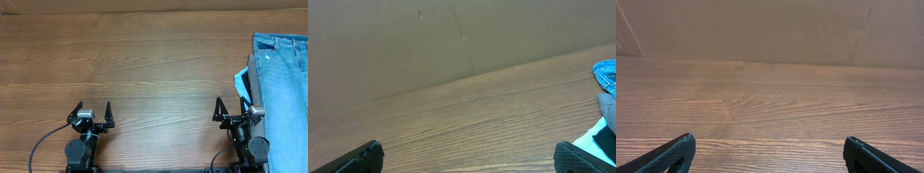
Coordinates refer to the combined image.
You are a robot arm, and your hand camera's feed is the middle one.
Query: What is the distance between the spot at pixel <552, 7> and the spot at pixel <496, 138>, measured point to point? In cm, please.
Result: 42 centimetres
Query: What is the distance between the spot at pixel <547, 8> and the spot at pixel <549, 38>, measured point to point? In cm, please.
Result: 9 centimetres
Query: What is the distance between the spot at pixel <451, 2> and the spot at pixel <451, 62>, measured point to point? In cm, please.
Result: 19 centimetres
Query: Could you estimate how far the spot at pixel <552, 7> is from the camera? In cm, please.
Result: 51 centimetres
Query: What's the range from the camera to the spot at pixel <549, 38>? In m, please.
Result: 0.56 metres
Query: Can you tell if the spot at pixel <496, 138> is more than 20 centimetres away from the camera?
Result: yes
